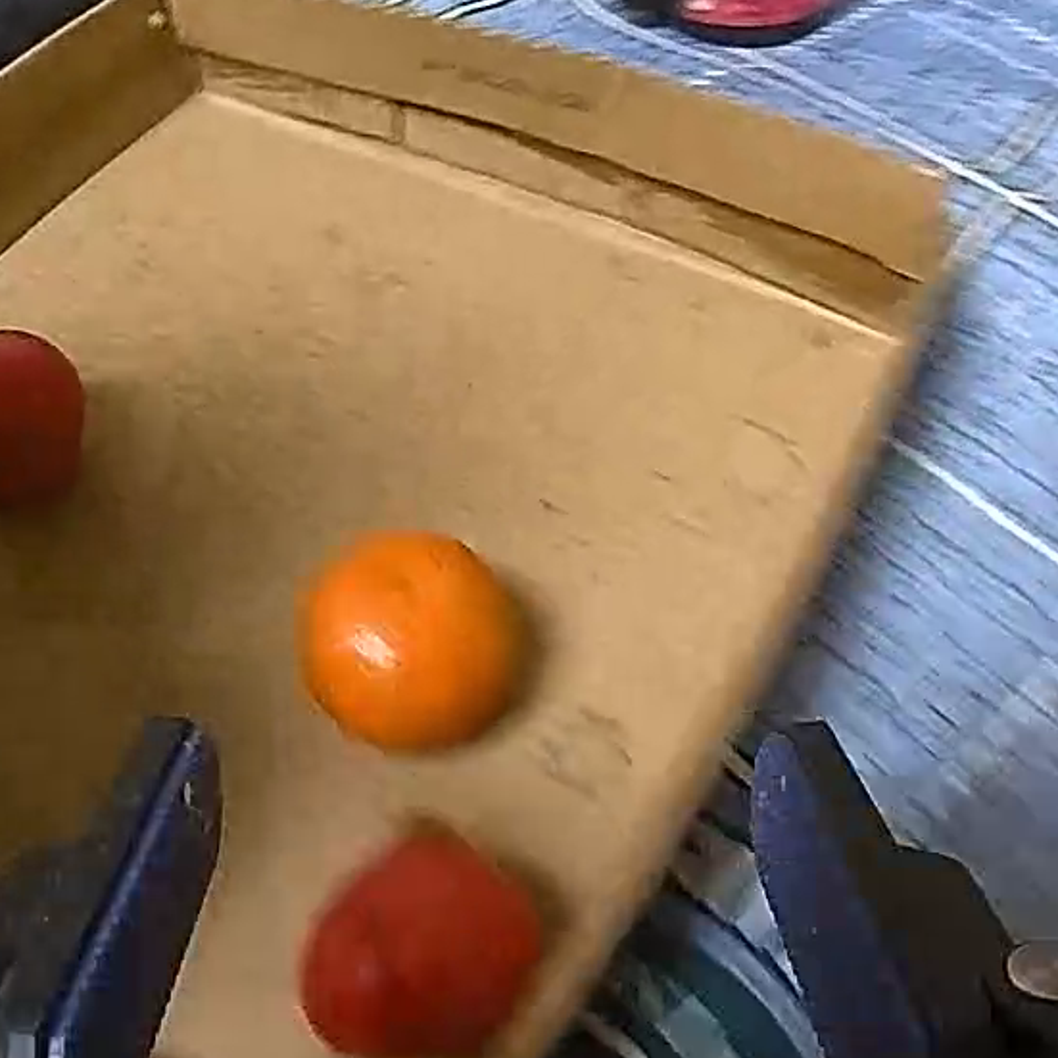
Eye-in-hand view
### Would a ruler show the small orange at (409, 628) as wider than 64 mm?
no

